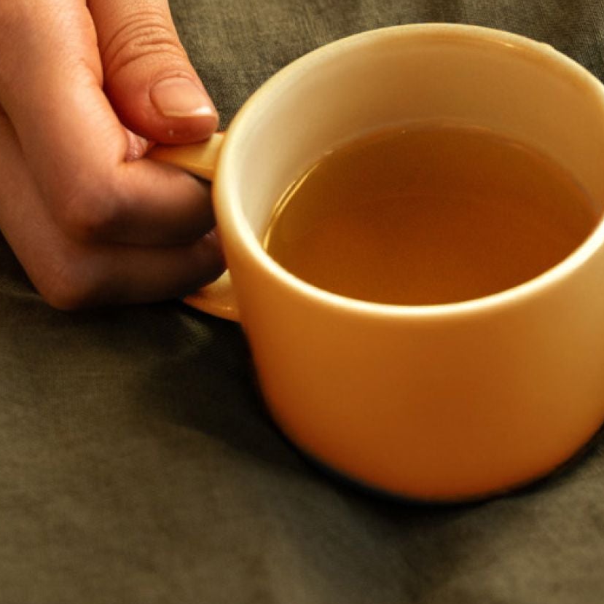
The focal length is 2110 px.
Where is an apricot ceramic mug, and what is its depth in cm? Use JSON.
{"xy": [449, 351], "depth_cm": 36.7}
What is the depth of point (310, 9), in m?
0.46
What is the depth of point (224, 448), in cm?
39.6
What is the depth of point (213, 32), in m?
0.46
